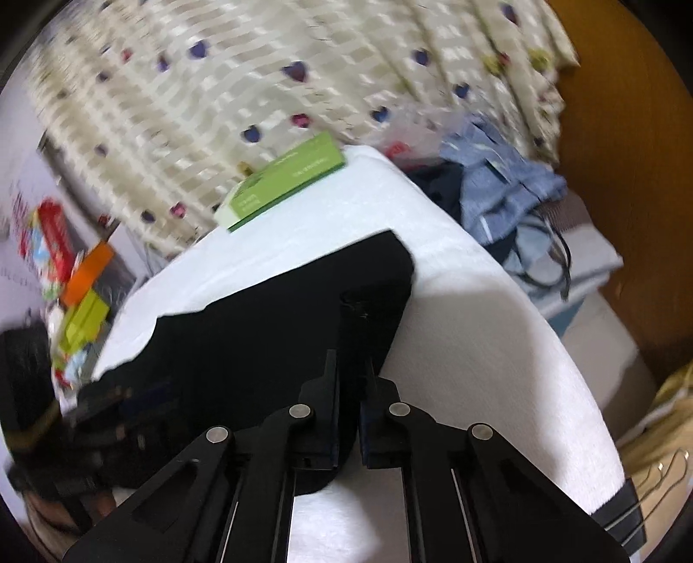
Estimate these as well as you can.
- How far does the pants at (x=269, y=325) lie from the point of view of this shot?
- Estimated at 8.3 inches.
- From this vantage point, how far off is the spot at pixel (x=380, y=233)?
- Somewhere near 8.7 inches.
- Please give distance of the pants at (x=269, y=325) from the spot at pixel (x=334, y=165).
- About 11.2 inches.
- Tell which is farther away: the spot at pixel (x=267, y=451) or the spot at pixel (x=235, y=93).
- The spot at pixel (x=235, y=93) is the more distant one.
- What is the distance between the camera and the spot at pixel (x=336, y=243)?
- I'd say 10.0 inches.
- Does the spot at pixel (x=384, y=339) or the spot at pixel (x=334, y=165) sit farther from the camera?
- That would be the spot at pixel (x=334, y=165).
